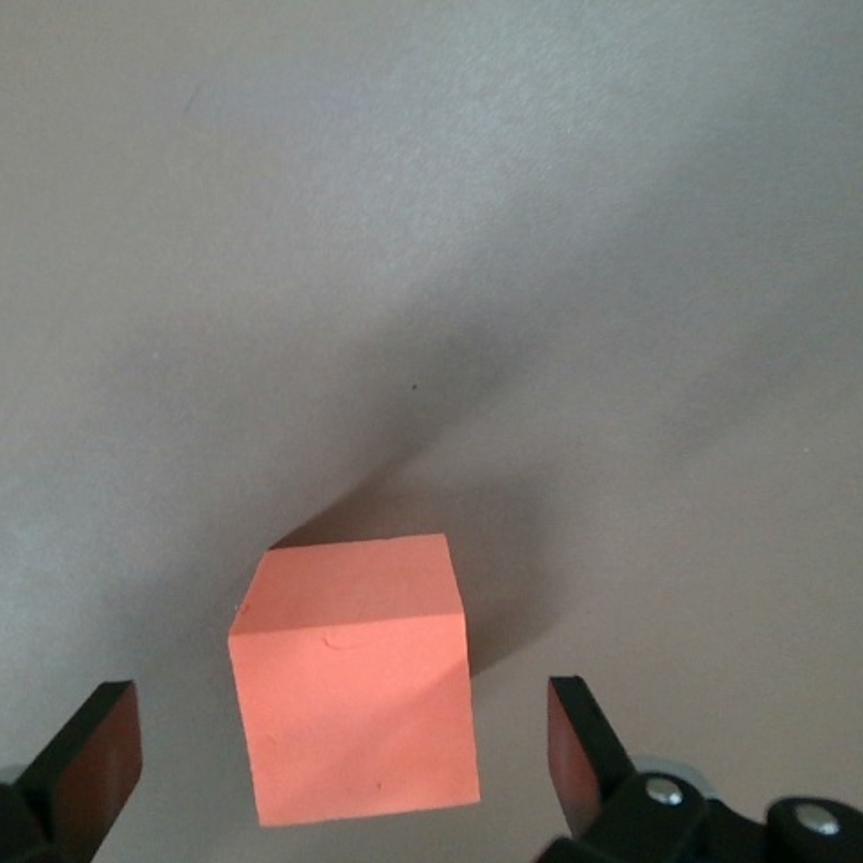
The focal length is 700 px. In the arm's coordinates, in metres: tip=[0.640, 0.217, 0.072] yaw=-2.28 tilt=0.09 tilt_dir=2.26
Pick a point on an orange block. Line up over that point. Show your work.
Orange block: at (356, 678)
Spot straight below the gripper: (345, 685)
Offset right in the image ≈ 0.002 m
Offset up in the image ≈ 0.002 m
Image right, in the arm's axes = (cos(yaw), sin(yaw)) = (cos(-2.28), sin(-2.28)) = (-0.651, -0.759)
Image up, in the arm's axes = (-sin(yaw), cos(yaw)) = (0.759, -0.651)
Move = offset right × image right + offset up × image up = 0.002 × (-0.651, -0.759) + 0.002 × (0.759, -0.651) = (0.000, -0.003) m
New position = tip + move = (0.640, 0.217) + (0.000, -0.003) = (0.640, 0.214) m
Length of the move = √(0.000² + (-0.003)²) = 0.003 m
Lined up to begin with (within 0.02 m)? 0.003 < 0.02, so yes
